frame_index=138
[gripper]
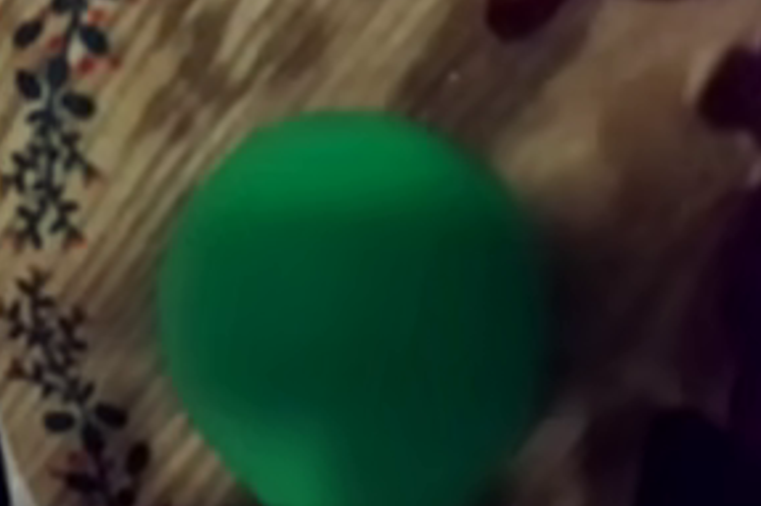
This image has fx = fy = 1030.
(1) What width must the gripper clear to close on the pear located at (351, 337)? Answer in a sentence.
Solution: The breadth of the pear located at (351, 337) is about 6.8 centimeters.
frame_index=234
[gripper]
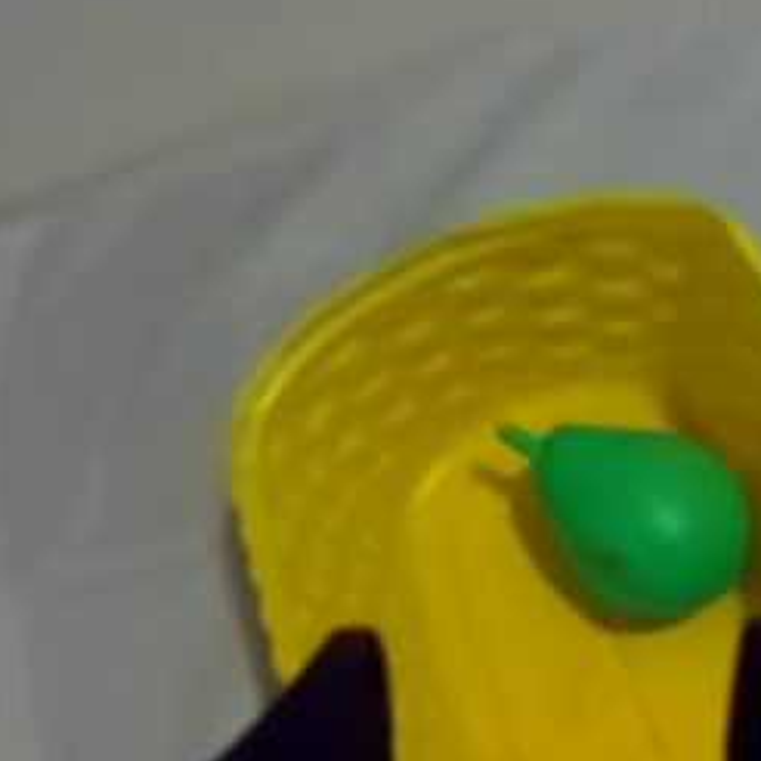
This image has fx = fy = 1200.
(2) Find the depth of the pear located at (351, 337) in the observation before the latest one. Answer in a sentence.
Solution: From the lens, the pear located at (351, 337) in the observation before the latest one is about 15.4 centimeters away.
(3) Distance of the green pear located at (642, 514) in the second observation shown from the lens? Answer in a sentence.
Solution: Looking through the camera, the green pear located at (642, 514) in the second observation shown is about 42.8 centimeters away.
